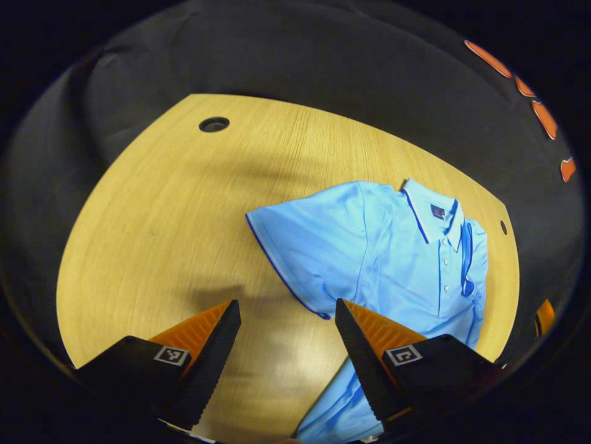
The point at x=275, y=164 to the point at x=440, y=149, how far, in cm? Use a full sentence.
The vector from the point at x=275, y=164 to the point at x=440, y=149 has a length of 41.8 cm.
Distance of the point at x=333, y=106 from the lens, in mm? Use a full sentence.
The point at x=333, y=106 lies at roughly 348 mm from the camera.
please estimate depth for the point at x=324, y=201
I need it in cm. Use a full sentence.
The range from the camera to the point at x=324, y=201 is 24.1 cm.
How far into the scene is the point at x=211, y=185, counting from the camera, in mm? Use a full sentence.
Seen from the camera, the point at x=211, y=185 lies at a depth of 225 mm.
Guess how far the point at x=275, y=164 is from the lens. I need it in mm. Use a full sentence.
Along the camera's viewing axis, the point at x=275, y=164 is 256 mm out.
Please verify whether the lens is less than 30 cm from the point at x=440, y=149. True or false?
false
